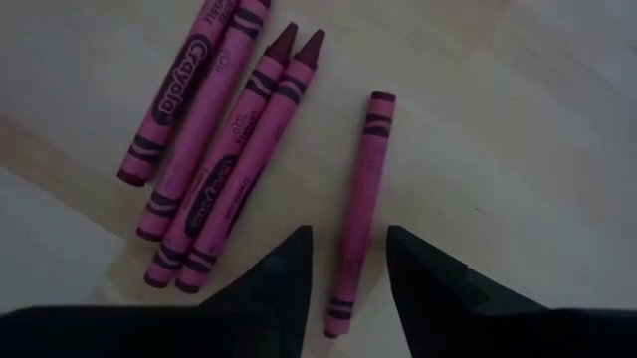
> how to center the jaws on the magenta crayon @ (193, 61)? left or right, up or down, how much
[A] 4.9 cm to the right, then 5.5 cm up
[B] 4.9 cm to the right, then 5.5 cm down
[C] 4.9 cm to the left, then 5.5 cm down
[D] 4.9 cm to the left, then 5.5 cm up
[D]
> Along the approach direction, how far is the magenta crayon @ (193, 61) past the fingertips?
0.7 cm
